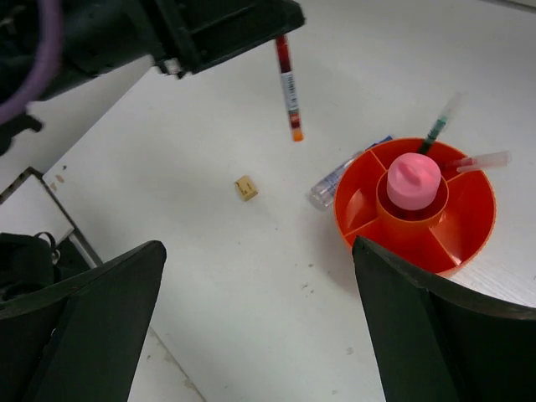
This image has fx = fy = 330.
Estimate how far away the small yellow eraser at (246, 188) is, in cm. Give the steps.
Real size ~ 3.5 cm
Opposite edges: (239, 178), (252, 197)
Size in the image = sqrt((252 - 239)**2 + (197 - 178)**2) = 23 px
Distance from the camera = focal length * real size / size in the image = 330 * 3.5 / 23 = 50.2 cm
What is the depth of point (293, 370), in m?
0.379
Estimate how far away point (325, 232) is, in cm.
43.4
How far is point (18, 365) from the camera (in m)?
0.064
